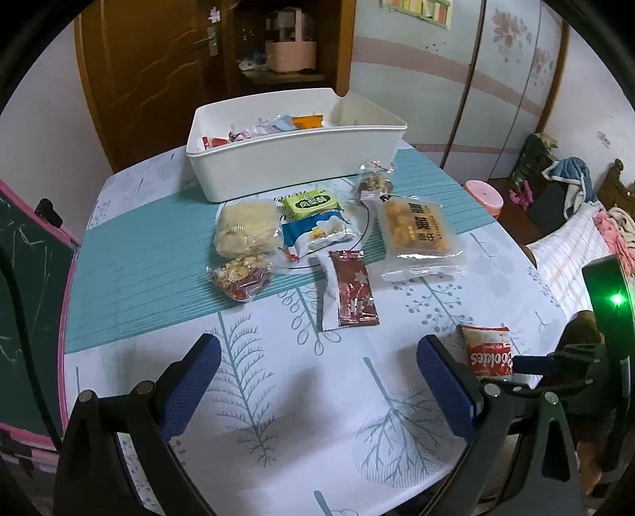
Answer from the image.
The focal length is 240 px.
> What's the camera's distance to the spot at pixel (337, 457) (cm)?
I'd say 14.6 cm.
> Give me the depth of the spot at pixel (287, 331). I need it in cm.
20.9 cm, roughly.
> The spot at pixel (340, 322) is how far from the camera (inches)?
It's roughly 8.3 in from the lens.
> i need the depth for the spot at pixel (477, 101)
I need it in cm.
The depth is 92.8 cm.
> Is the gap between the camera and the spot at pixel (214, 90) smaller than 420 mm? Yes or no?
no
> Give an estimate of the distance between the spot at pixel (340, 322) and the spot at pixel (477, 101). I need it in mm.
It's about 1549 mm.
